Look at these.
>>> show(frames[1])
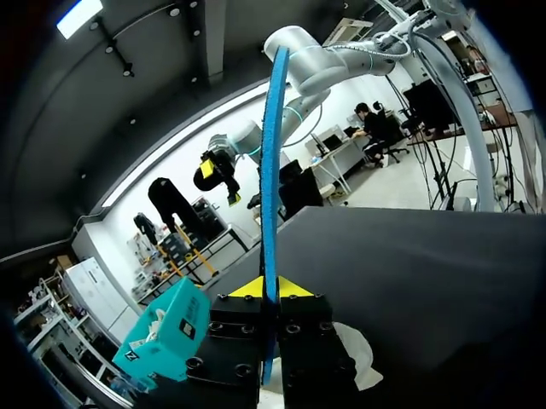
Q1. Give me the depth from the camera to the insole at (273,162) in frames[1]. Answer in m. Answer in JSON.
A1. {"estimate_m": 0.08}

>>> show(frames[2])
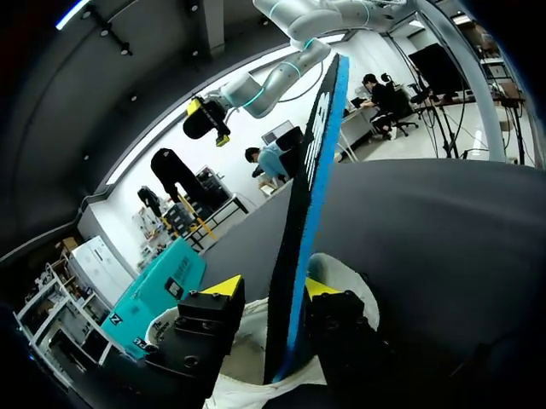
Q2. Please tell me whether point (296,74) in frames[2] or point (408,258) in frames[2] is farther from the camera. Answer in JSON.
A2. {"estimate": "point (296,74) in frames[2]"}

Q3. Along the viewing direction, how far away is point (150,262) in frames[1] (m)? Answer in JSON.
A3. {"estimate_m": 2.77}

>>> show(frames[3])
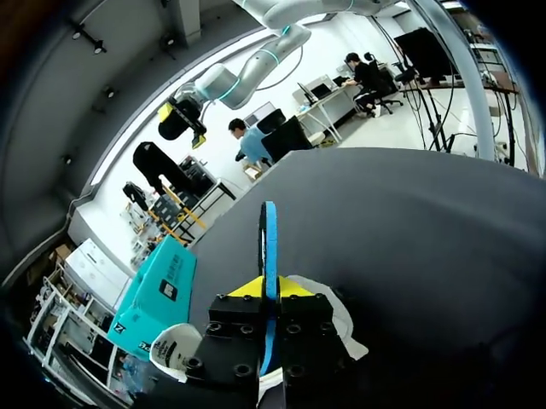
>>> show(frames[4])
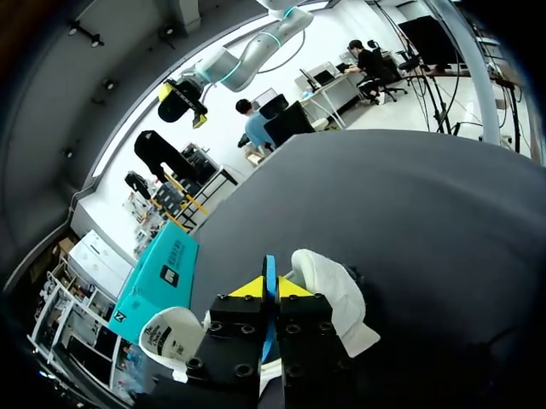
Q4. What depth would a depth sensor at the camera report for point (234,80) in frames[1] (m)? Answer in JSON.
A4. {"estimate_m": 2.72}

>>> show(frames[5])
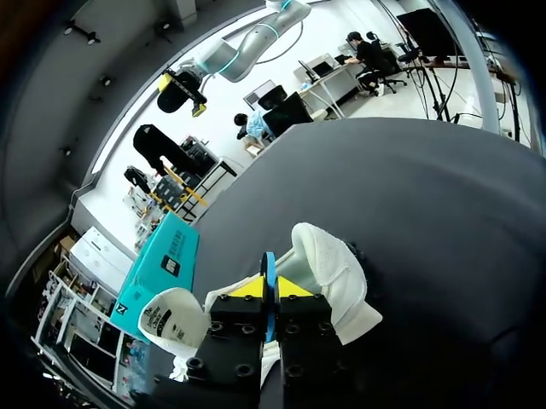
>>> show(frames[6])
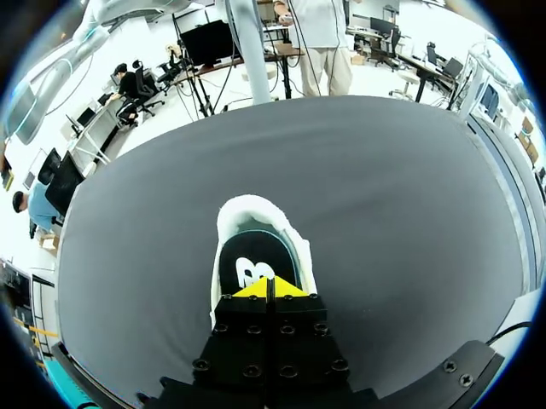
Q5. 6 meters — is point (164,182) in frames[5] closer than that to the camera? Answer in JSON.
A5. {"estimate": true}

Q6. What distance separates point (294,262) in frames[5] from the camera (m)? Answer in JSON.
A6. {"estimate_m": 0.15}

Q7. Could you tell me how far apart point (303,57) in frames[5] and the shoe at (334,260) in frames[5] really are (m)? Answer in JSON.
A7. {"estimate_m": 3.90}

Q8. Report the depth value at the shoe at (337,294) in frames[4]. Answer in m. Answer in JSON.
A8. {"estimate_m": 0.10}

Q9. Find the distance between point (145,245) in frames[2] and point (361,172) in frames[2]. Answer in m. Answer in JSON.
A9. {"estimate_m": 3.78}

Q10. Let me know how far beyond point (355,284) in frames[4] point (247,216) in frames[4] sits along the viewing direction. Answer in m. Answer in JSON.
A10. {"estimate_m": 0.44}

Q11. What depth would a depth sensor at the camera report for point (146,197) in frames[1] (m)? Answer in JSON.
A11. {"estimate_m": 2.83}

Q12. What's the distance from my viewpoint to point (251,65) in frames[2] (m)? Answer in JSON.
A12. {"estimate_m": 2.49}

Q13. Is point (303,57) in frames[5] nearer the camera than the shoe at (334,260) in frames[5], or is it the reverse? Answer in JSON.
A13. {"estimate": "shoe at (334,260) in frames[5]"}

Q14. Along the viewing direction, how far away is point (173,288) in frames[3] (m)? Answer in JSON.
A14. {"estimate_m": 0.43}

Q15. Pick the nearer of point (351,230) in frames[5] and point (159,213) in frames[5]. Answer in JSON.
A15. {"estimate": "point (351,230) in frames[5]"}

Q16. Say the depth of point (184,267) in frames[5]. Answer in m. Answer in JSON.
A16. {"estimate_m": 0.47}

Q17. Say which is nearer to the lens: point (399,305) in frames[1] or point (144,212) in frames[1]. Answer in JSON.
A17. {"estimate": "point (399,305) in frames[1]"}

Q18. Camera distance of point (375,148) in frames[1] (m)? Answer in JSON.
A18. {"estimate_m": 2.79}

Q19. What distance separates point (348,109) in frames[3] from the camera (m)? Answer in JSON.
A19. {"estimate_m": 3.31}

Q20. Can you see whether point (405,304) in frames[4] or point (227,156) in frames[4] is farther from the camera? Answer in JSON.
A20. {"estimate": "point (227,156) in frames[4]"}

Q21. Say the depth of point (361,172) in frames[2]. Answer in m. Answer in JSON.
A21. {"estimate_m": 0.47}

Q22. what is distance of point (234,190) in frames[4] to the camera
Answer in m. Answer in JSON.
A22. {"estimate_m": 0.88}

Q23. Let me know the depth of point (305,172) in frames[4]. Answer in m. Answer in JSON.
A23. {"estimate_m": 0.50}

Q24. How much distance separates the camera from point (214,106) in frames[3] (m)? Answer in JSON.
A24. {"estimate_m": 2.68}

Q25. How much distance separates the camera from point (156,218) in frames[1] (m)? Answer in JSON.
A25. {"estimate_m": 2.86}

